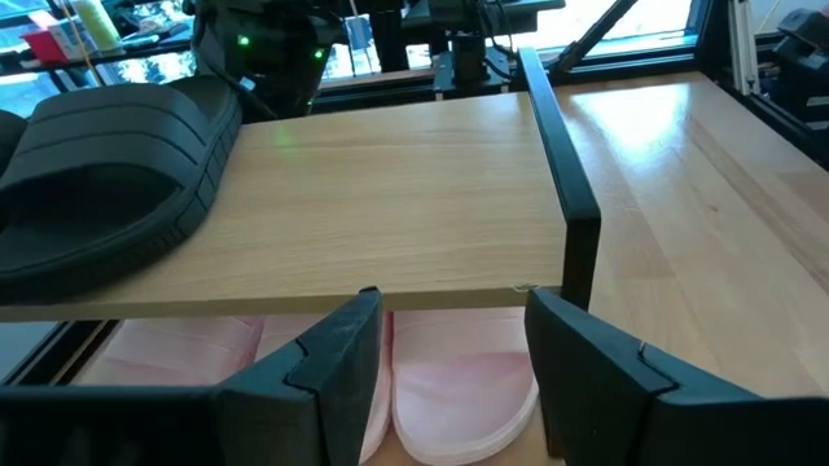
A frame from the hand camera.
Reaching the black slide at (110, 179) means the fingers travel 17.8 cm left, 0.9 cm up and 12.6 cm forward.
Depth aside, aligning with the pink slide at (464, 381) needs a move of 1.8 cm right and 12.0 cm down.
Moving straight along its axis, the tool tip reaches the level of the pink slide at (464, 381) after 12.3 cm.
